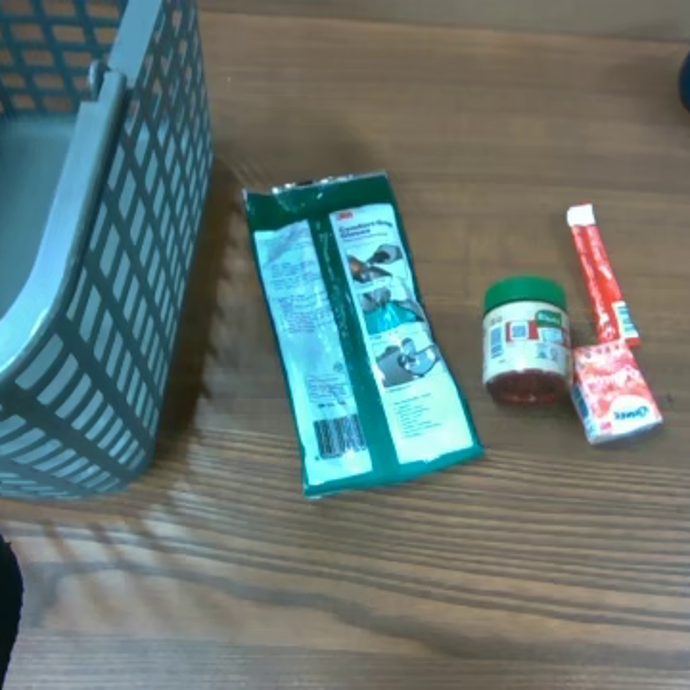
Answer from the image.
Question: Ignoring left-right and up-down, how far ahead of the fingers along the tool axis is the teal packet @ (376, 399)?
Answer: 0.349 m

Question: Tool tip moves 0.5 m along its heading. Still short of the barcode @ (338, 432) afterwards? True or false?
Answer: false

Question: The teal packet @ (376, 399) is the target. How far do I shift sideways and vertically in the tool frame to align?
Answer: 0.004 m right, 0.180 m down

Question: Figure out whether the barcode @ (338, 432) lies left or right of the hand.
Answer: left

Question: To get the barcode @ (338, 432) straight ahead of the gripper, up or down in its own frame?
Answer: down

